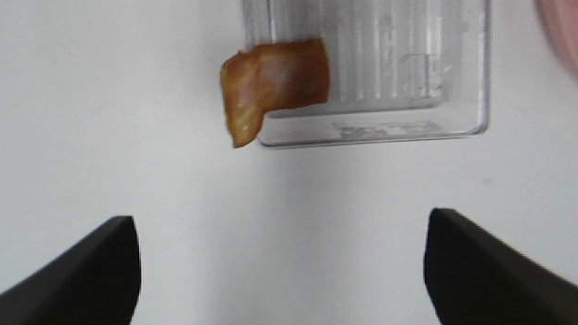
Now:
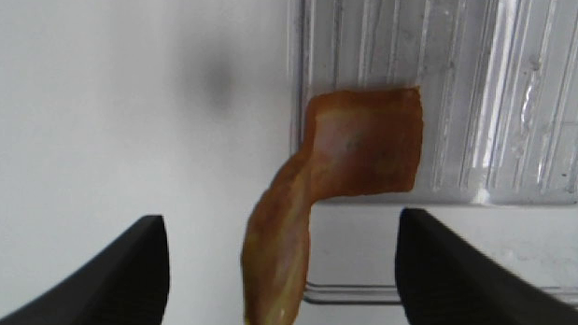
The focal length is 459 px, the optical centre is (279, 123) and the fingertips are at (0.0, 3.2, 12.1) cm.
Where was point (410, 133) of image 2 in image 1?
[321, 65]
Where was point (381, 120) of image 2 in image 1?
[302, 59]
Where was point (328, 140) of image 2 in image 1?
[272, 73]
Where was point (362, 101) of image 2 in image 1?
[289, 48]
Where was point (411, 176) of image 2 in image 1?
[326, 92]
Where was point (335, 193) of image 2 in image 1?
[280, 107]
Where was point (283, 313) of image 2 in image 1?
[246, 127]
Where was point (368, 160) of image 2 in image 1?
[298, 85]
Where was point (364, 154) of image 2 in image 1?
[296, 82]
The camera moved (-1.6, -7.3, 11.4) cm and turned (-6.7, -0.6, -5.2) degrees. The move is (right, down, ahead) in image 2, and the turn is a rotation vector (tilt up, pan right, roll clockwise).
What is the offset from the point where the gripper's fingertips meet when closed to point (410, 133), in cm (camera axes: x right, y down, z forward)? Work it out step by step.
In image 1: (321, 65)
Lens distortion: small
With the camera's turn undone = (321, 65) rotated by (6.7, 0.6, 5.2) degrees = (334, 14)
Parallax in y = 14 - 133 = -119 px
Pixels from centre = 14 - 123 = -109 px
Depth = (focal length * move down - pixels from centre * move ahead) / parallax = (459 * (-7.3) - (-109) * 11.4) / (-119) = (-3350.7 - (-1242.6)) / (-119) = -2108.1 / (-119) = 17.7 cm
Right of the camera = (x - centre x) * depth / focal length = (410 - 279) * 17.7 / 459 = 5.1 cm
Down from the camera = (y - centre y) * depth / focal length = (133 - 123) * 17.7 / 459 = 0.4 cm
From the fingertips = (right, down, depth) - fingertips = (5.1, 0.4, 17.7) - (0.0, 3.2, 12.1) = (5.1, -2.8, 5.6) cm
Between the fingers? no
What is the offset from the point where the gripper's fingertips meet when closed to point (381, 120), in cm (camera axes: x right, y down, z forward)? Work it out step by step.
In image 1: (302, 59)
Lens distortion: small
With the camera's turn undone = (302, 59) rotated by (6.7, 0.6, 5.2) degrees = (316, 6)
Parallax in y = 6 - 120 = -114 px
Pixels from centre = 6 - 123 = -117 px
Depth = (focal length * move down - pixels from centre * move ahead) / parallax = (459 * (-7.3) - (-117) * 11.4) / (-114) = (-3350.7 - (-1333.8)) / (-114) = -2016.9 / (-114) = 17.7 cm
Right of the camera = (x - centre x) * depth / focal length = (381 - 279) * 17.7 / 459 = 3.9 cm
Down from the camera = (y - centre y) * depth / focal length = (120 - 123) * 17.7 / 459 = -0.1 cm
From the fingertips = (right, down, depth) - fingertips = (3.9, -0.1, 17.7) - (0.0, 3.2, 12.1) = (3.9, -3.3, 5.6) cm
Between the fingers? no
